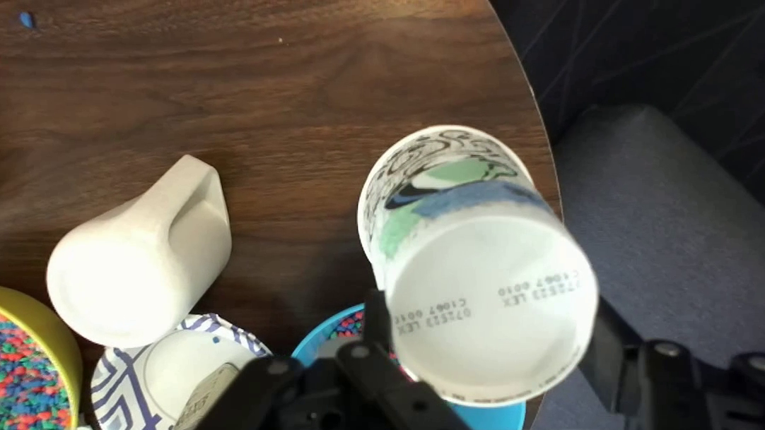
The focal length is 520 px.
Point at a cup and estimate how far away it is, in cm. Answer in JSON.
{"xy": [483, 272], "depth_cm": 15.3}
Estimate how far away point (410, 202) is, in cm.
17.4
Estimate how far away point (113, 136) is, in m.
0.361
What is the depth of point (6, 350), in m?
0.387
